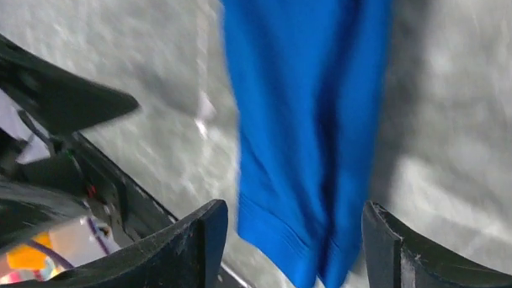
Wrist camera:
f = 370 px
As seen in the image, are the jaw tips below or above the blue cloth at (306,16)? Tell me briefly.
The jaw tips appear below the blue cloth at (306,16) in the image.

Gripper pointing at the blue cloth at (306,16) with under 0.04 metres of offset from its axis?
no

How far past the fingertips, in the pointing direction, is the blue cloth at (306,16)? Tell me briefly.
The approach depth from the fingertips to the blue cloth at (306,16) is about 0.061 metres.

